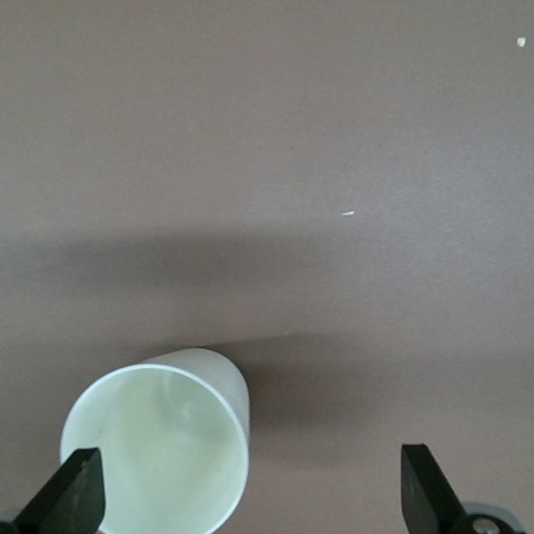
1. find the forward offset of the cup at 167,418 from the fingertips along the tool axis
0.116m
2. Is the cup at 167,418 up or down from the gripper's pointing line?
down
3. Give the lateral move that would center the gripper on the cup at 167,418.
0.054m to the left
